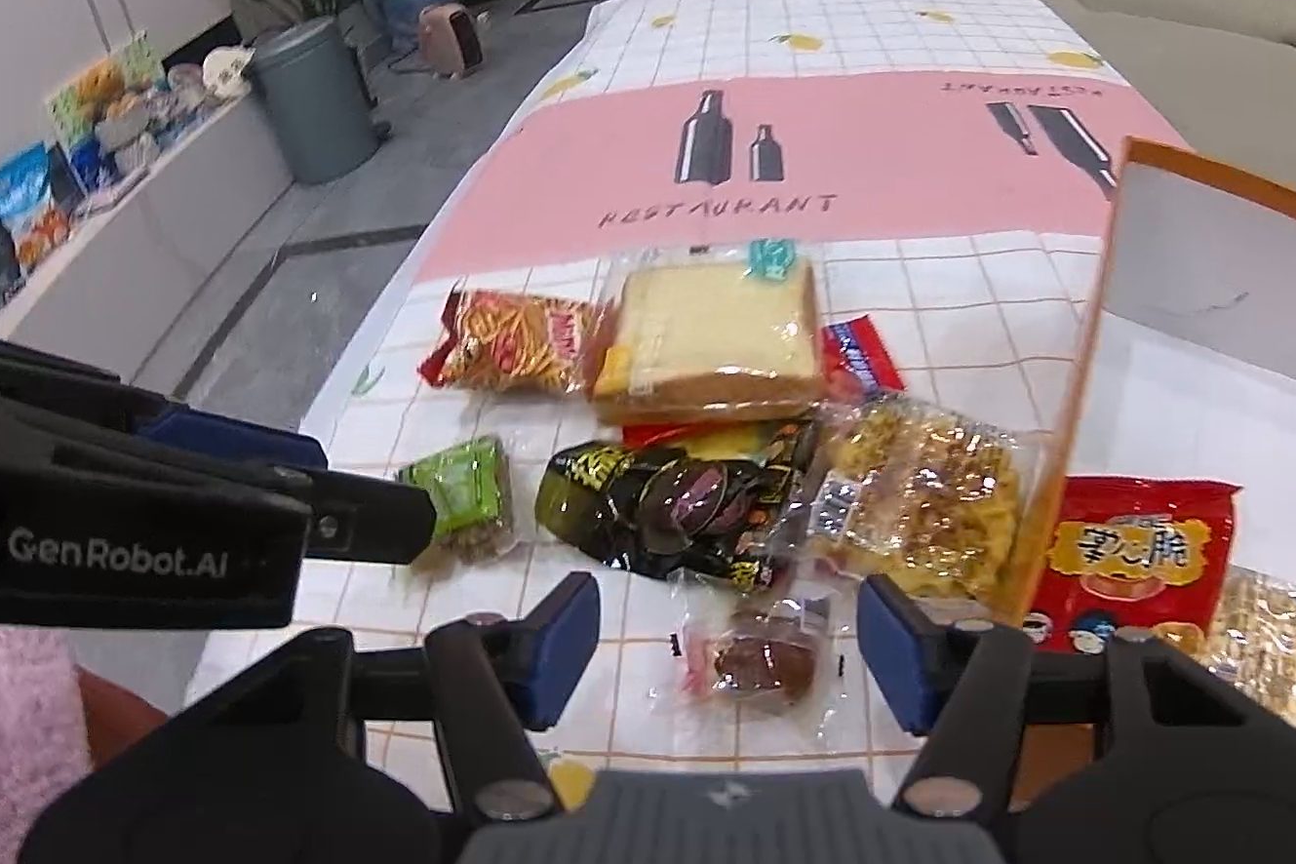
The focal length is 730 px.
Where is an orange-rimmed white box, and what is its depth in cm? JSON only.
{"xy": [1276, 344], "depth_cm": 32.2}
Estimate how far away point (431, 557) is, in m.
0.32
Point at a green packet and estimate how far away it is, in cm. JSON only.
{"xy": [462, 481], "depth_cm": 30.8}
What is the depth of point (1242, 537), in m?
0.27
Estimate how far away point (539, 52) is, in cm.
200.4
